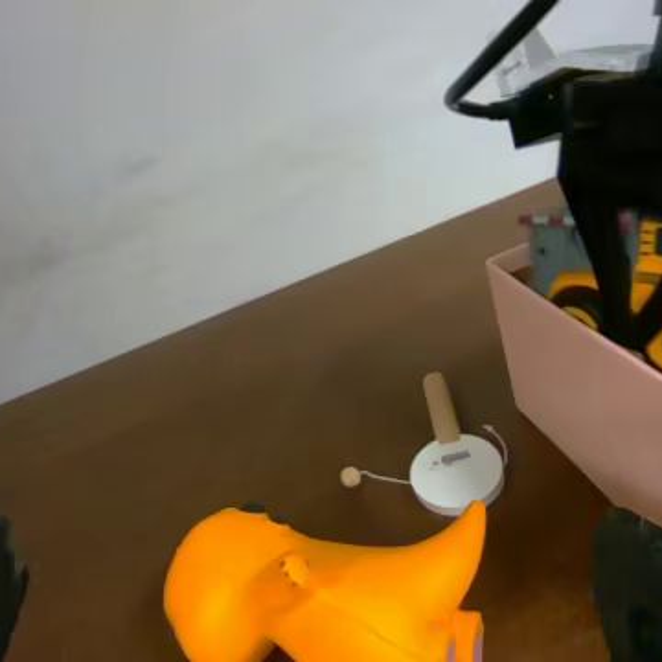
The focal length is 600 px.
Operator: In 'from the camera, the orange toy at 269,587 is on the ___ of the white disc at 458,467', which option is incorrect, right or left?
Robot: right
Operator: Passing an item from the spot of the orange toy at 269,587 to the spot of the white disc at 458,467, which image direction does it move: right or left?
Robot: right
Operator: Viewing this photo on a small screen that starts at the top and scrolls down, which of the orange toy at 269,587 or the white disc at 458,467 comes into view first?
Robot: the white disc
